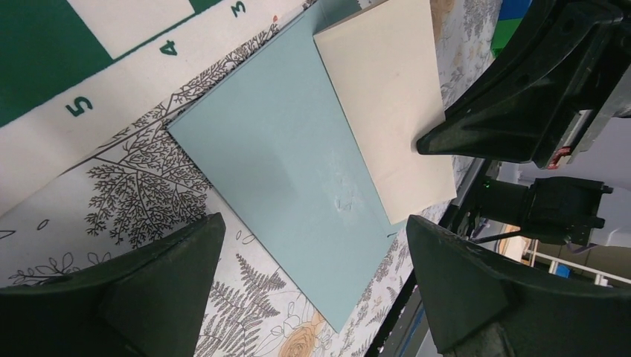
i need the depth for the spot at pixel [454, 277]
9.7 cm
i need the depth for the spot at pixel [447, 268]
10.2 cm
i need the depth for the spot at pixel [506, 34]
41.0 cm
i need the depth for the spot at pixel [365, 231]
26.6 cm
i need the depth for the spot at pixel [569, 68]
18.1 cm
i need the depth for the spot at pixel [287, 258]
19.7 cm
